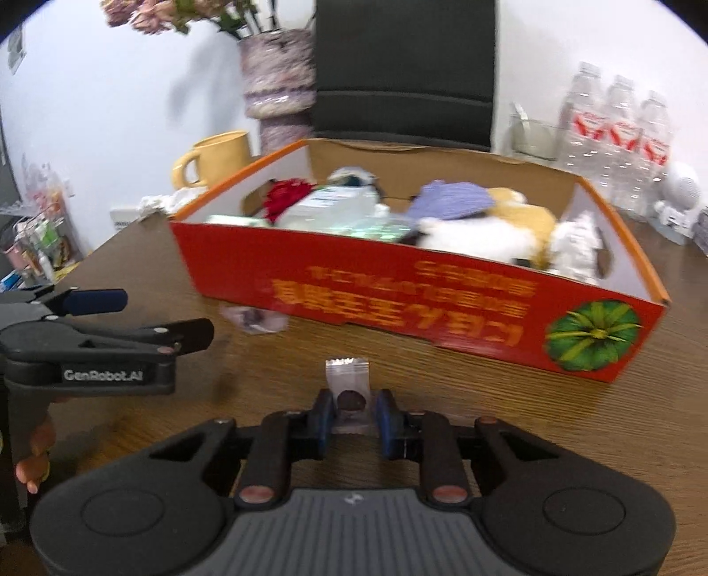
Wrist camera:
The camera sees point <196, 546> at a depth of 4 cm.
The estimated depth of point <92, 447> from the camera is 15 cm.
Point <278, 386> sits 19 cm from the camera.
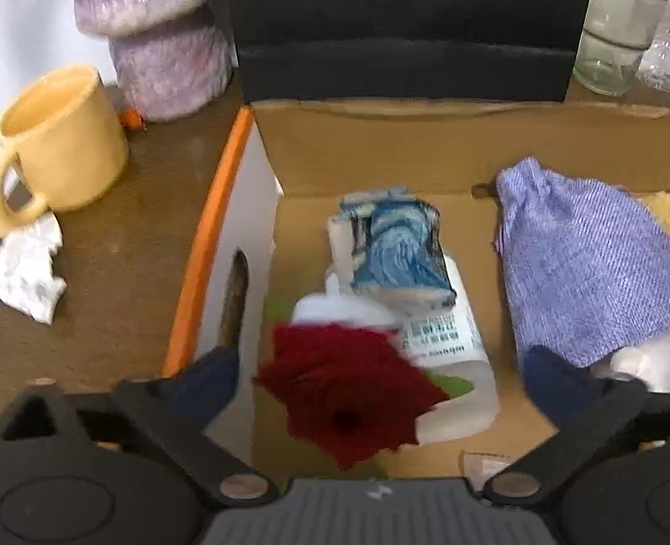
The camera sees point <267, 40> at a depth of 31 cm.
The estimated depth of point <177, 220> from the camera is 31 cm.
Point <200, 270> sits 18 cm from the camera.
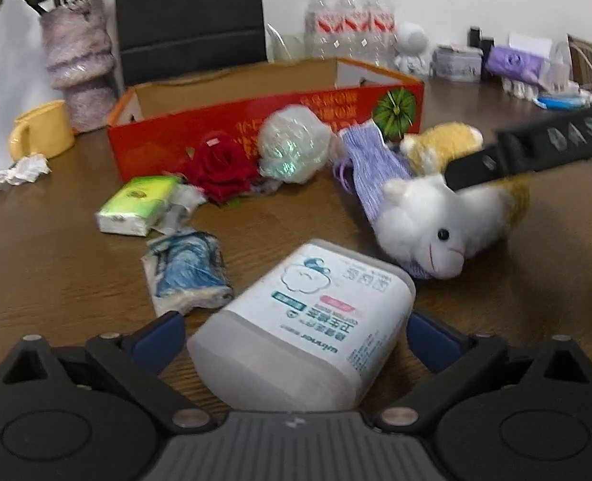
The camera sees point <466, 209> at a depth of 19 cm.
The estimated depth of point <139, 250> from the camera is 25 cm.
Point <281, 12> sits 64 cm from the camera.
